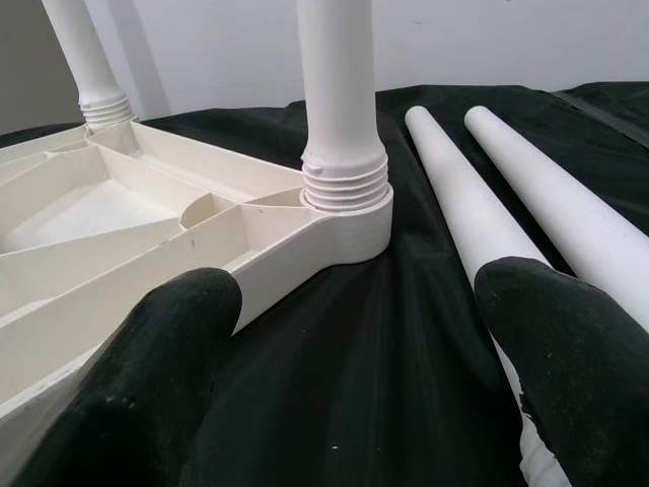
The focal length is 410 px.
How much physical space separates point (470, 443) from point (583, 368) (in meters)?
0.08

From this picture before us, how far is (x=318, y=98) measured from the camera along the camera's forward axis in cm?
19.7

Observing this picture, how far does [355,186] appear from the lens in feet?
0.68

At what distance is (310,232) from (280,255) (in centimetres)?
2.1

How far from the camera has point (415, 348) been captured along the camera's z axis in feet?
0.55

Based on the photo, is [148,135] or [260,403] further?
[148,135]

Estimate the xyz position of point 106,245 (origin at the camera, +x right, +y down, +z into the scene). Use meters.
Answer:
(-0.120, 0.005, 0.226)

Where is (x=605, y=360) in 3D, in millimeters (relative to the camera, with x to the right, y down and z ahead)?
(43, 19, 62)

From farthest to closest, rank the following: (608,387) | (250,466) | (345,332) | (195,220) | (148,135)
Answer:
(148,135) > (195,220) > (345,332) > (250,466) > (608,387)

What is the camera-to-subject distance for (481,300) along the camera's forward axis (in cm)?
9.7

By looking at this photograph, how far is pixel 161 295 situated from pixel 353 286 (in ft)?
0.47

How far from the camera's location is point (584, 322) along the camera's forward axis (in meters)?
0.07

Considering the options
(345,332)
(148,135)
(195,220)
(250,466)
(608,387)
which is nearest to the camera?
(608,387)

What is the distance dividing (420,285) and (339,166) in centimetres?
7.1

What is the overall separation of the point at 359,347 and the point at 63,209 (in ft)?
0.92

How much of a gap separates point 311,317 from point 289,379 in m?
0.04

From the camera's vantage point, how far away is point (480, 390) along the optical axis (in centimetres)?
14.5

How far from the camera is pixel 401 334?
0.18 m

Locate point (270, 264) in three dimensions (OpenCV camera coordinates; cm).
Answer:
(-2.5, 1.3, 19.0)

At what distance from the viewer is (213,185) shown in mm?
332

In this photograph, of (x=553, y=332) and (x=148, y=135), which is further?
(x=148, y=135)

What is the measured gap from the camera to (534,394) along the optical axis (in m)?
0.08

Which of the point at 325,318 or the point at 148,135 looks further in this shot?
the point at 148,135
